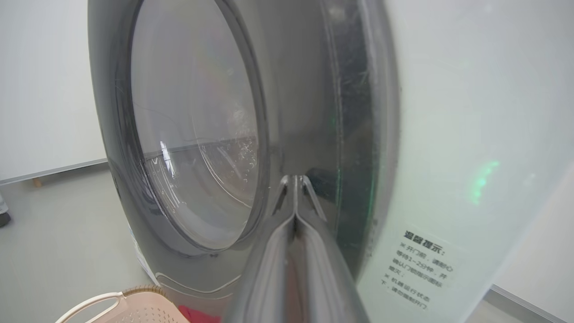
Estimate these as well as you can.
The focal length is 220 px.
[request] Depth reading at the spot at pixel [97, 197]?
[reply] The camera is 81.2 centimetres from the spot at pixel [97, 197].
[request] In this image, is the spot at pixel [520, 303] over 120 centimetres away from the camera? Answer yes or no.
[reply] No.
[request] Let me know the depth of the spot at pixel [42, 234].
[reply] It's roughly 61.3 centimetres from the lens.
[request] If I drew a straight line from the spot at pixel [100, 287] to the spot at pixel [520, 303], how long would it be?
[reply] They're about 114.1 centimetres apart.
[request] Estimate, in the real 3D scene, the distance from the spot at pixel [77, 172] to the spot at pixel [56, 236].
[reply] Roughly 46.2 centimetres in a straight line.
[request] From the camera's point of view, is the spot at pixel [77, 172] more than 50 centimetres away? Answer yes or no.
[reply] Yes.
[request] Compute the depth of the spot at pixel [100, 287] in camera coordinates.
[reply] Looks like 50.6 centimetres.
